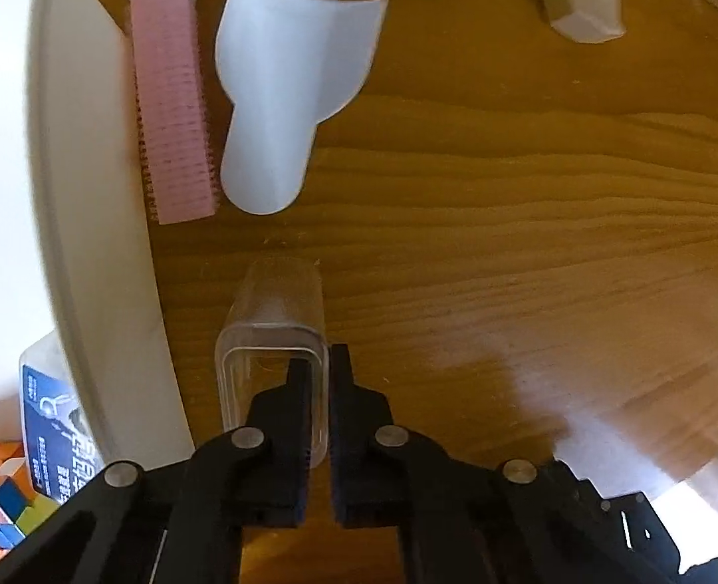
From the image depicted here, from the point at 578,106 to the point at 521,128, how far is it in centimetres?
3.9

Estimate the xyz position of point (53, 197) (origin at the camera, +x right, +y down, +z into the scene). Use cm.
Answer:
(-6.2, -1.8, 6.5)

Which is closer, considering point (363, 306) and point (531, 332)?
point (363, 306)

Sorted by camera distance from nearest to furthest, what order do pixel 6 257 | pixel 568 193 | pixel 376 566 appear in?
pixel 6 257, pixel 568 193, pixel 376 566

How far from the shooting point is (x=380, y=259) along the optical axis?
16.6 centimetres

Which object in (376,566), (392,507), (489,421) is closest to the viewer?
(392,507)

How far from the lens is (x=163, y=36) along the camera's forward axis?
10.3 centimetres

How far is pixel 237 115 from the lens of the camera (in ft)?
0.394

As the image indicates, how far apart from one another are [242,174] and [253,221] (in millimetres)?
25

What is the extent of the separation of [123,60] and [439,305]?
0.517 ft

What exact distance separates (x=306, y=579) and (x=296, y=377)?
0.210 metres

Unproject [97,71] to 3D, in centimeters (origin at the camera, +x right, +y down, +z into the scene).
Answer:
(-7.1, -5.9, 8.2)

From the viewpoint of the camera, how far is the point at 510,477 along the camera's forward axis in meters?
0.068

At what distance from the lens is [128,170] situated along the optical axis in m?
0.115

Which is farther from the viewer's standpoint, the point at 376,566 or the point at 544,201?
the point at 376,566

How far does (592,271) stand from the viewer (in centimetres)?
19.2

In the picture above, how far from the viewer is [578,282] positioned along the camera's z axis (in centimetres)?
19.1

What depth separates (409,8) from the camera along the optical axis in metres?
0.136

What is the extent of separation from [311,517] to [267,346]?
0.144 meters

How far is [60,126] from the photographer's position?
6.5 centimetres

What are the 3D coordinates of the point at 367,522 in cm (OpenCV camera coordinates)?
(0.3, 4.4, 7.0)

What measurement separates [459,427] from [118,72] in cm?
21.6

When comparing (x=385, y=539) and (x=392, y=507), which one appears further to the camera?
(x=385, y=539)
